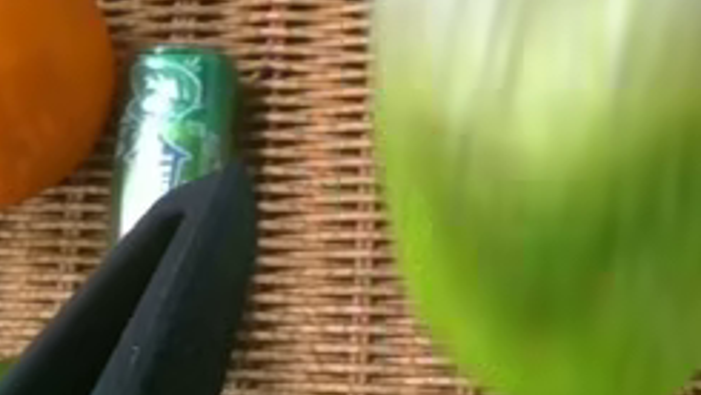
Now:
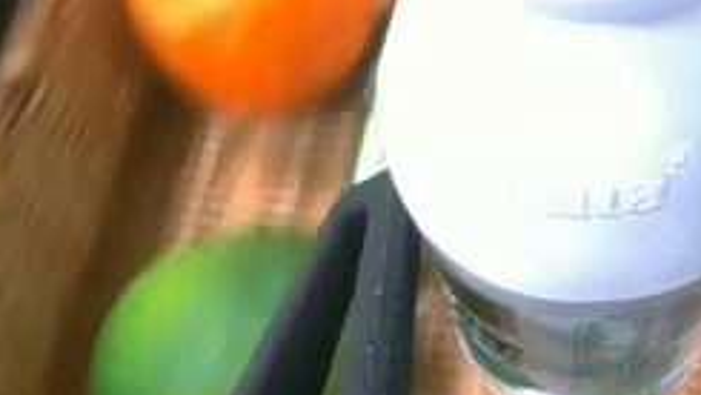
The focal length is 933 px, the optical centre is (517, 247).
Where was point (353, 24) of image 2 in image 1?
[86, 79]
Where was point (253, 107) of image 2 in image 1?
out of view
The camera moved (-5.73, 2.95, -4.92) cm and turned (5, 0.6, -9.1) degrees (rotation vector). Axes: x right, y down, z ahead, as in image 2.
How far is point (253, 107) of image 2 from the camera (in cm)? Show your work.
Same point in image 1: out of view, so can't triangulate
Estimated depth ≈ 28.5 cm
